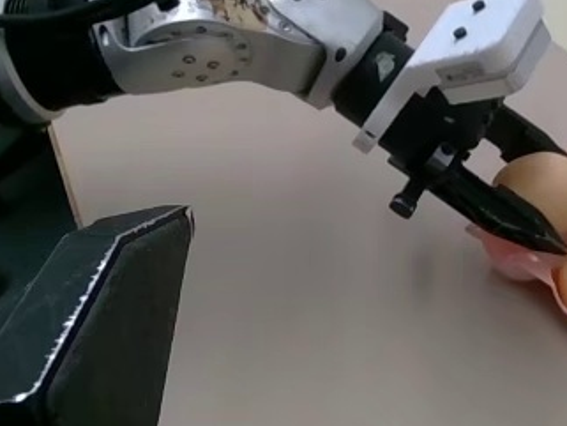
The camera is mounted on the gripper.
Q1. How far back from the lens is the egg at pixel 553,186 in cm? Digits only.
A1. 34.0

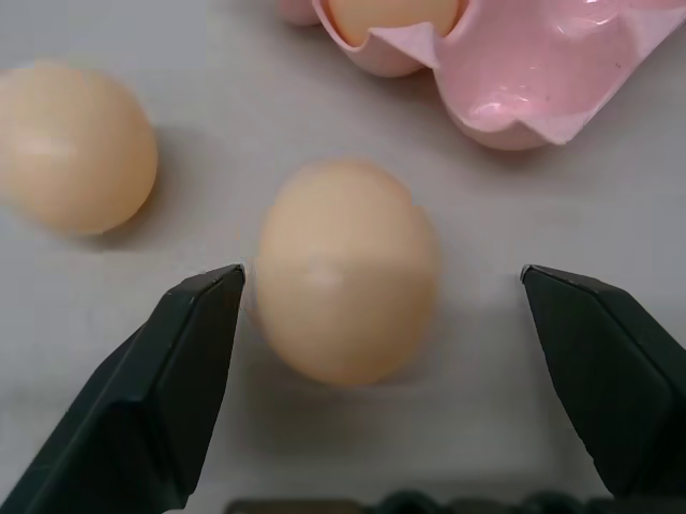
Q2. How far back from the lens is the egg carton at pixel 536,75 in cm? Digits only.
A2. 12.4

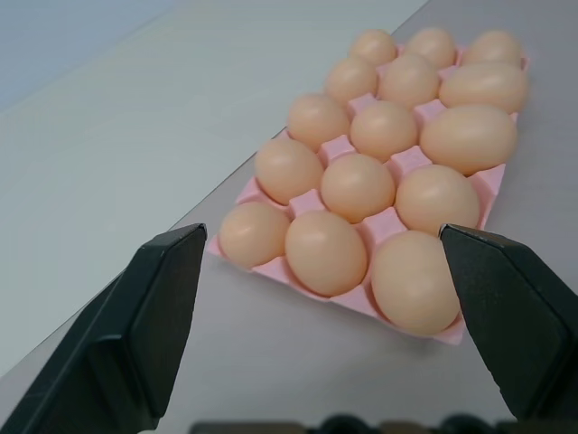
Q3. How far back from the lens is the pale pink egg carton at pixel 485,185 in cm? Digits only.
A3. 18.6

